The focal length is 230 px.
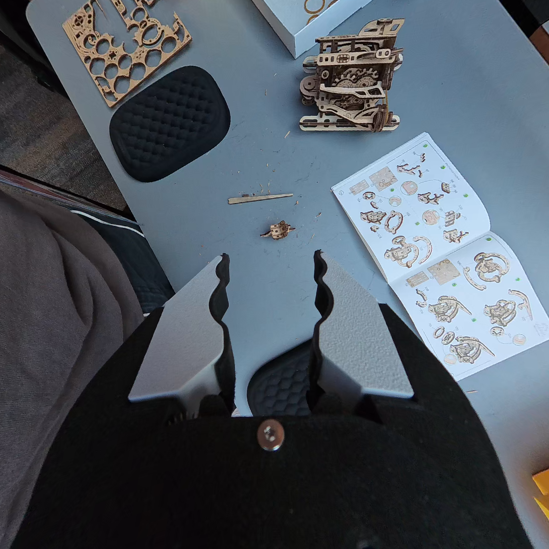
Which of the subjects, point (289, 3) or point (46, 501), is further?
point (289, 3)

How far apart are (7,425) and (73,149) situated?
1597 millimetres

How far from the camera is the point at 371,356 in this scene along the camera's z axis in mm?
72

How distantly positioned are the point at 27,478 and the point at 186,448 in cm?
21.4

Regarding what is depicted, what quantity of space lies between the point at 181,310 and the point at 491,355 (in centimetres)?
38.1

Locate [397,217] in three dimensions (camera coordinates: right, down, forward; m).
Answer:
(0.161, -0.075, 0.301)

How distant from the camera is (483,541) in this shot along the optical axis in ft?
0.122

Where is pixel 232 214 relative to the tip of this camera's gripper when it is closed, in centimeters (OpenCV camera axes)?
(-6.1, -7.7, 19.0)

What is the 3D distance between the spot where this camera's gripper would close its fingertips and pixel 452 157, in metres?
0.312

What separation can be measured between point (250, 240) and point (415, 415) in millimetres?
302

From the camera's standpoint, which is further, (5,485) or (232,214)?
(232,214)

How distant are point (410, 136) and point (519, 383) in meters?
0.345

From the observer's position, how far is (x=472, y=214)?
28.7cm

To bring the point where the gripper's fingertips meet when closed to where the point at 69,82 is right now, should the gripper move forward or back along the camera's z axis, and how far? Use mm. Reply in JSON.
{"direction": "forward", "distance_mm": 229}

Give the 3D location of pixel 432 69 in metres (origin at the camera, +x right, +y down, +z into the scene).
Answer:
(0.210, -0.273, 0.306)

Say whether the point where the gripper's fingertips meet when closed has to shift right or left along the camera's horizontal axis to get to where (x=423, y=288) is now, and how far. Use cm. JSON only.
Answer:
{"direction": "right", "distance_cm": 19.4}

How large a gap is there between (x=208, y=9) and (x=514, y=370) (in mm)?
663

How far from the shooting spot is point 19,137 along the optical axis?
1270 millimetres

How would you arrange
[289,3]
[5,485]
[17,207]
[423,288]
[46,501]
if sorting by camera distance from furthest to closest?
1. [289,3]
2. [423,288]
3. [17,207]
4. [5,485]
5. [46,501]

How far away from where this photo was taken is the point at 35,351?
175 millimetres

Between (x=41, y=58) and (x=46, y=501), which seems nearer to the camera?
(x=46, y=501)

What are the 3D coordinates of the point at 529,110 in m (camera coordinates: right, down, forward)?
(0.320, -0.206, 0.290)

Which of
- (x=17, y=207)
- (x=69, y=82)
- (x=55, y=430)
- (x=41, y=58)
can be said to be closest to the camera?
(x=55, y=430)

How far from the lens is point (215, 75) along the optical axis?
1.143 ft

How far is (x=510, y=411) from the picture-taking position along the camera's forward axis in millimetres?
288

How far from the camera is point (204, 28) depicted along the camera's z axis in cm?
35.2

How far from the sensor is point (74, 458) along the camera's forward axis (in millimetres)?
50
